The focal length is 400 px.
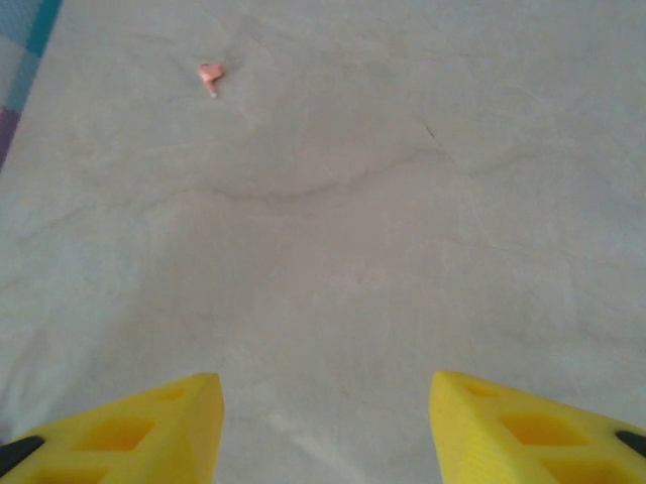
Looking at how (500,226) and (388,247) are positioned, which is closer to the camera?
(500,226)

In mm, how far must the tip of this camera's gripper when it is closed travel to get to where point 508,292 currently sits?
191

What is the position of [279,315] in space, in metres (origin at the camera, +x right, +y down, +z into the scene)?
(-0.031, 0.056, 0.312)

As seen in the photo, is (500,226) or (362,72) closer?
(500,226)

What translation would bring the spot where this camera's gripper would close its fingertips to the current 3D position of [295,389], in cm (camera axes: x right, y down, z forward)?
(-1.9, 7.5, 20.4)

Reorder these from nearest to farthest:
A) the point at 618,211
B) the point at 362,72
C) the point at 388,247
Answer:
1. the point at 618,211
2. the point at 388,247
3. the point at 362,72

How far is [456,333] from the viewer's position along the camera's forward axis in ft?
0.83

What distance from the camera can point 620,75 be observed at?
0.23 metres

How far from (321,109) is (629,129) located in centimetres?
20.5

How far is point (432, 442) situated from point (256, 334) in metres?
0.15

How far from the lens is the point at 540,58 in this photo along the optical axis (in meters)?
0.25

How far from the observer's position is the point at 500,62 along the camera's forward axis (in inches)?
10.42

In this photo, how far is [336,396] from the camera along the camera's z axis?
283 millimetres

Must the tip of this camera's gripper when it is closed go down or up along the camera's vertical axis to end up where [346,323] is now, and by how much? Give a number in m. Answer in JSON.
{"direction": "down", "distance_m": 0.023}

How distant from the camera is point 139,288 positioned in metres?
0.38

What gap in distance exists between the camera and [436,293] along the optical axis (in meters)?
0.26

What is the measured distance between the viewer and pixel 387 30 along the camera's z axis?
0.30 meters

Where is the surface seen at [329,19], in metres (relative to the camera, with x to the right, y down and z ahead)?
(0.009, -0.186, 0.328)

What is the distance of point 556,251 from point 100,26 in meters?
0.53

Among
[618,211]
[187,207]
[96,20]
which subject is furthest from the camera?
[96,20]

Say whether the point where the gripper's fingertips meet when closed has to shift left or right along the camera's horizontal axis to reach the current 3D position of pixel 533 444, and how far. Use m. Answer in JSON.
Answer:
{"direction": "right", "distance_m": 0.038}

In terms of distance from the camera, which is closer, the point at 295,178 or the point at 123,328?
the point at 295,178

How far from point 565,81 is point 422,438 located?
244 mm

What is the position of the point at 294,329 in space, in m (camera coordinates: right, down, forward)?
(-0.018, 0.066, 0.304)

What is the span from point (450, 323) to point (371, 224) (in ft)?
0.28

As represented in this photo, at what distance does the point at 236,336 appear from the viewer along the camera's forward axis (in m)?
0.33

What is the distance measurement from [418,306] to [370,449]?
0.337 feet
